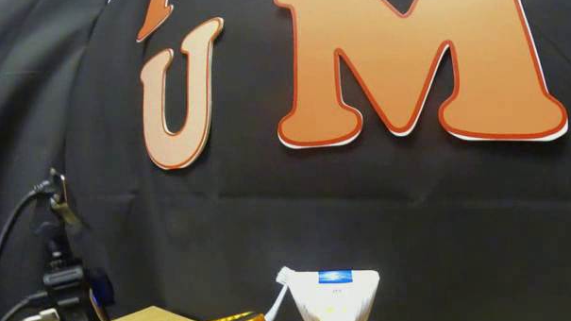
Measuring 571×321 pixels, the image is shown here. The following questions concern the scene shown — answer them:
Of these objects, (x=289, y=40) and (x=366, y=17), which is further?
(x=289, y=40)

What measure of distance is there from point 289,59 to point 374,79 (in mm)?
128

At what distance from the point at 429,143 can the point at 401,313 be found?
9.52 inches

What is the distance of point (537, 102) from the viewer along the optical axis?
23.2 cm

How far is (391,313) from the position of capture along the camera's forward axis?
1.058 ft

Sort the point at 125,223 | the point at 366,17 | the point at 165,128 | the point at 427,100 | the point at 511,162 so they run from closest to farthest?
the point at 511,162, the point at 427,100, the point at 366,17, the point at 165,128, the point at 125,223

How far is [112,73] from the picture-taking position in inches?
28.45

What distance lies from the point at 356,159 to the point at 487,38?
228 millimetres

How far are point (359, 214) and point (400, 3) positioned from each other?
1.010 ft

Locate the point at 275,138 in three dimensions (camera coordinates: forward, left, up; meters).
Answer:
(0.410, 0.014, 0.034)

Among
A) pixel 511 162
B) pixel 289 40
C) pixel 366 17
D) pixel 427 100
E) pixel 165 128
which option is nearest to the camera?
pixel 511 162

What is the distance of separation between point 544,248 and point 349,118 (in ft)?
0.93

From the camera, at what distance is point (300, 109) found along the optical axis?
0.39 m

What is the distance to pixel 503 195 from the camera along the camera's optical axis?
0.26m

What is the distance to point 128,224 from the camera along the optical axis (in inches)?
25.91

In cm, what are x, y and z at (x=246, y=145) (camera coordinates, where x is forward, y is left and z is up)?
(43.8, 5.6, 2.5)

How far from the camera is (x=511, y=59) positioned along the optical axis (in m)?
0.25

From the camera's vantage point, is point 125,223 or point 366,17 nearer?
point 366,17

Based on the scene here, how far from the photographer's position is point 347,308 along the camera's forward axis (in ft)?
0.42

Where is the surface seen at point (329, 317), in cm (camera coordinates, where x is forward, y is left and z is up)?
(12.5, -1.9, -8.3)

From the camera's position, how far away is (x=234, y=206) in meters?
0.45
